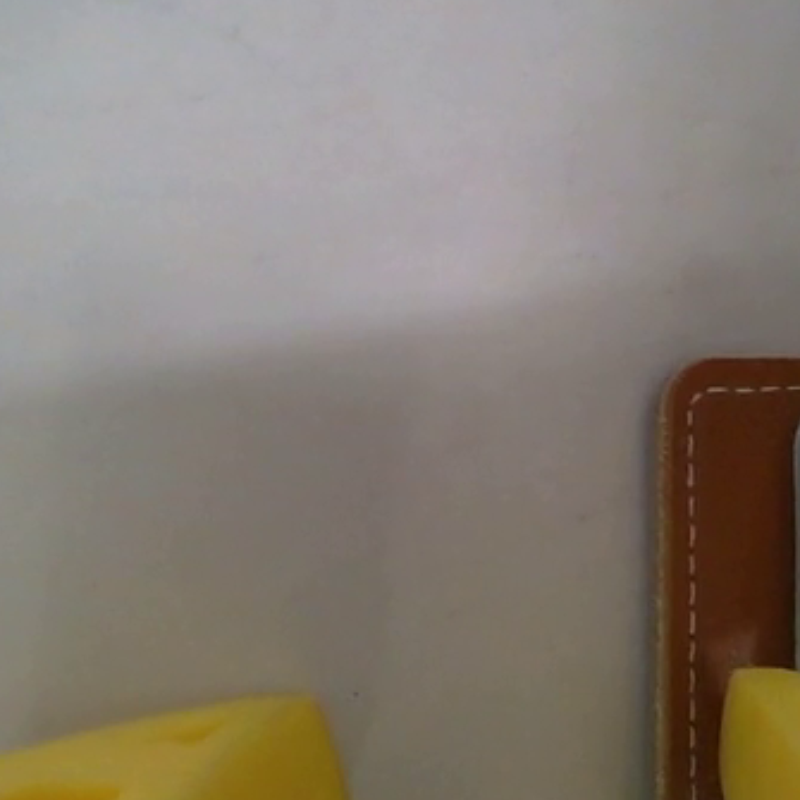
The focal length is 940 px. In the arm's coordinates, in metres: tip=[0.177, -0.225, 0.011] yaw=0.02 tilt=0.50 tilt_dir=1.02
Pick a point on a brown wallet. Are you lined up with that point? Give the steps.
Brown wallet: pixel (734, 414)
Going straight down, the gripper lands at: (499, 715)
Offset right in the image ≈ 0.024 m
Offset up in the image ≈ 0.030 m
Image right, in the arm's axes = (cos(yaw), sin(yaw)) = (cos(0.02), sin(0.02)) = (1.000, 0.020)
Image up, in the arm's axes = (-sin(yaw), cos(yaw)) = (-0.020, 1.000)
Move = offset right × image right + offset up × image up = 0.024 × (1.000, 0.020) + 0.030 × (-0.020, 1.000) = (0.023, 0.030) m
Target = tip + move = (0.177, -0.225) + (0.023, 0.030) = (0.200, -0.195) m
Distance to move = √(0.023² + 0.030²) = 0.038 m
Lined up (within 0.02 m)? 0.038 ≥ 0.02, so no
